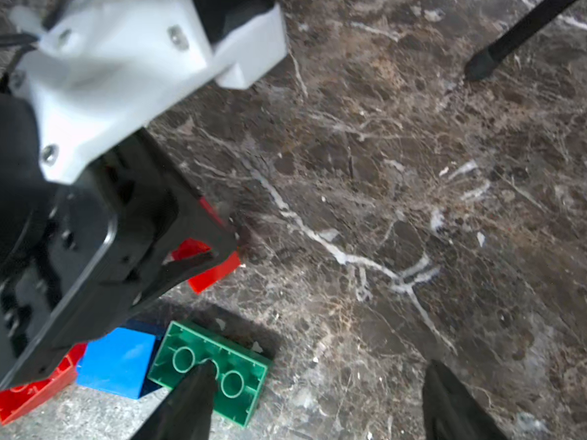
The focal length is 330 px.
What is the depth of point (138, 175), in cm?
11.7
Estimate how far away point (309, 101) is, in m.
0.266
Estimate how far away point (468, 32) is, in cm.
27.5
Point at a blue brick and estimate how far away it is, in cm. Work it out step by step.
Position in the image: (116, 361)
Opposite edges: (80, 361), (150, 361)
Apparent span = 150 - 80 = 70 px
True span: about 4.1 cm
Distance = focal length * true span / apparent span = 330 * 4.1 / 70 = 19.3 cm
